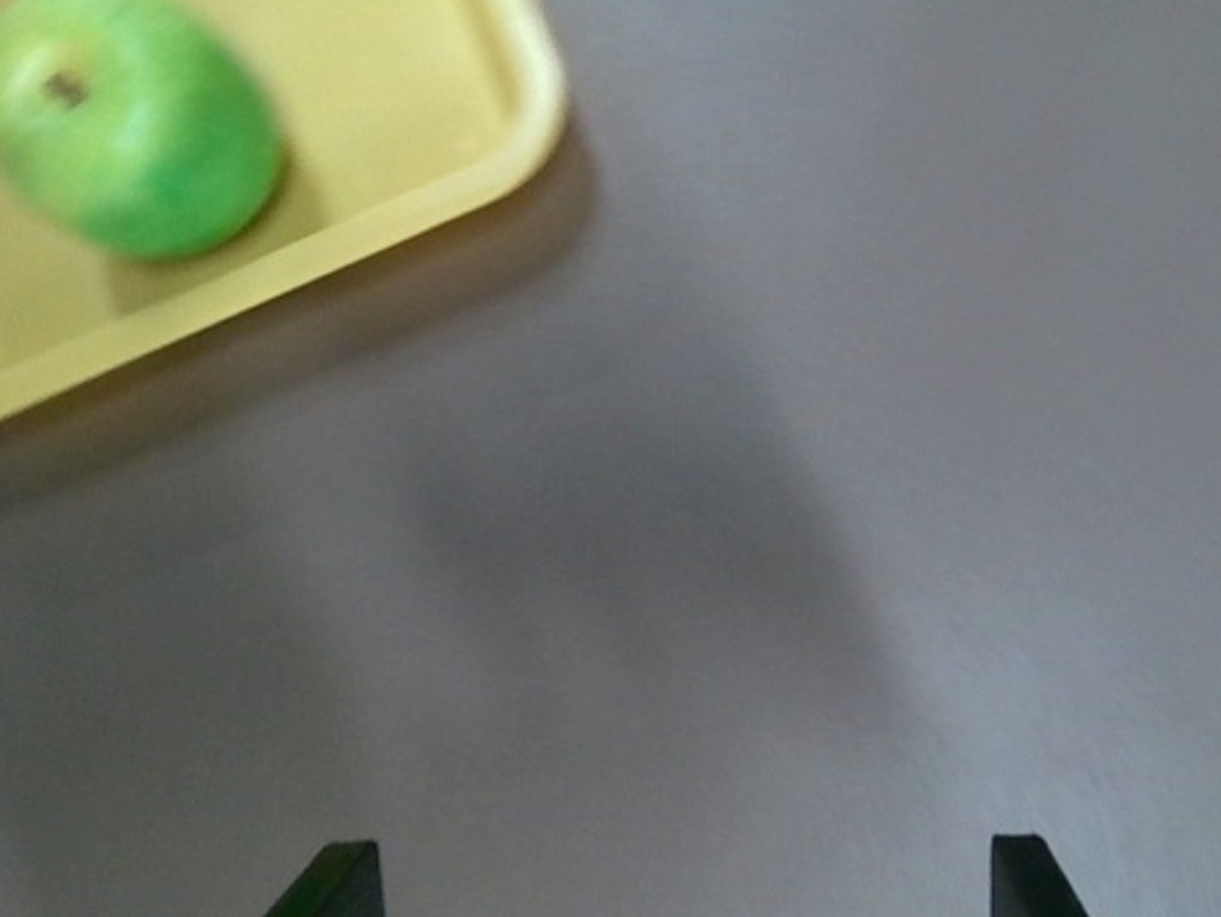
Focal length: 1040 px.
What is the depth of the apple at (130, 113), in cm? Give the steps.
Actual size ≈ 7.4 cm
Opposite edges: (34, 210), (211, 33)
Size in pixels = √((211 − 34)² + (210 − 33)²) = 250 px
Depth = focal length × actual size ÷ size in pixels = 1040 × 7.4 ÷ 250 = 30.8 cm
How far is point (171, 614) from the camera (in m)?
0.34
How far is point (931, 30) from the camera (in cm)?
34.8
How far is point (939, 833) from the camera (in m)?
0.31
